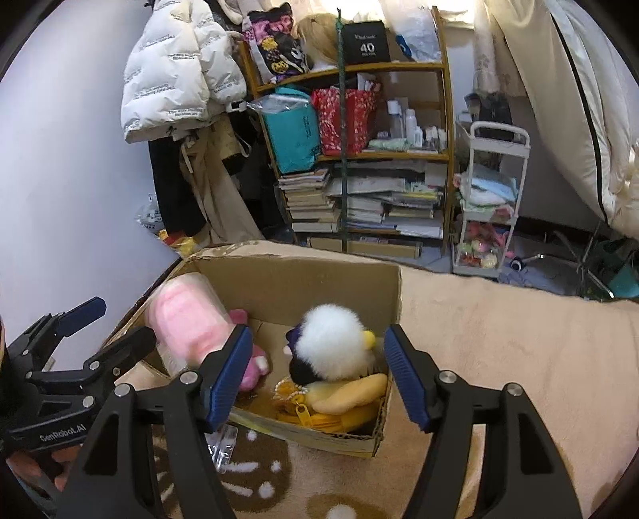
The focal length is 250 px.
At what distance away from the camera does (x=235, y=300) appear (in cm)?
29.8

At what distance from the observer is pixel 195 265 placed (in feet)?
0.910

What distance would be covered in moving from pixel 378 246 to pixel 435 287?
0.712 meters

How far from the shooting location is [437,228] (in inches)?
34.99

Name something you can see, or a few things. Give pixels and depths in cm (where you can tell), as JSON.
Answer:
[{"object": "open cardboard box", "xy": [304, 272], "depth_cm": 23.4}, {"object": "white fluffy toy", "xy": [340, 347]}, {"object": "pink plush", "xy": [188, 323]}, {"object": "blanket", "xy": [499, 359], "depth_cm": 20.9}, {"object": "yellow plush", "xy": [352, 389], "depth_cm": 14.5}]

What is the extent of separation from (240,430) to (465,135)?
2.719 feet

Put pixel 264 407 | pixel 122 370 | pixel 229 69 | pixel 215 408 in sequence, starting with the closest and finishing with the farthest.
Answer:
pixel 215 408
pixel 122 370
pixel 264 407
pixel 229 69

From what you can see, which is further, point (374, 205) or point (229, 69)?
point (374, 205)

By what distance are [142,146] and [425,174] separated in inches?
49.33

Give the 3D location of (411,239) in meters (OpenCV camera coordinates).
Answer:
(0.389, -0.107, 0.975)

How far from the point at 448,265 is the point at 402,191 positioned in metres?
0.346

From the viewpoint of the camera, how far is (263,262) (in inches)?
9.58

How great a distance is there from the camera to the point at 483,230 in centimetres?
86.0

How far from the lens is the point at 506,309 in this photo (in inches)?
10.08

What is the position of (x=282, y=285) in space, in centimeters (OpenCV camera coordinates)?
(-3.8, 2.1, 25.4)

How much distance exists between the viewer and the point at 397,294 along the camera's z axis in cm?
18.9

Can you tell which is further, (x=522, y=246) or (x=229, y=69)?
(x=522, y=246)

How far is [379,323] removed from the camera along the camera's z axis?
0.814 feet
